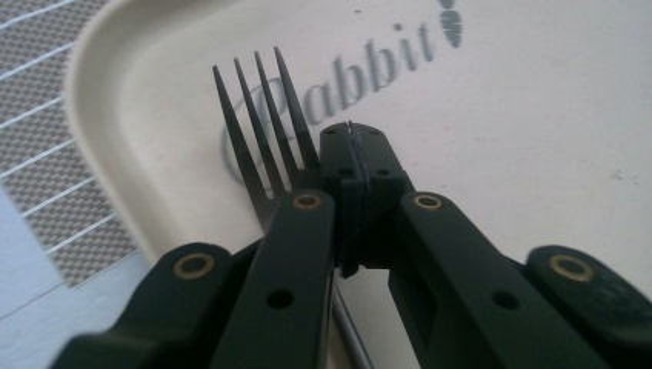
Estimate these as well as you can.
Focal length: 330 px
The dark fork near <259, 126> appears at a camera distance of 10 cm.
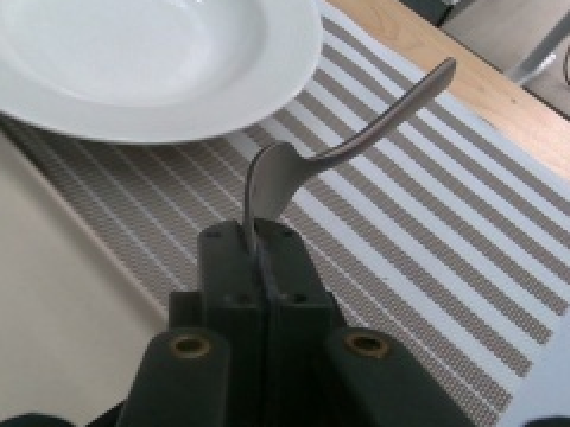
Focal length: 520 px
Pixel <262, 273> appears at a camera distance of 9 cm.
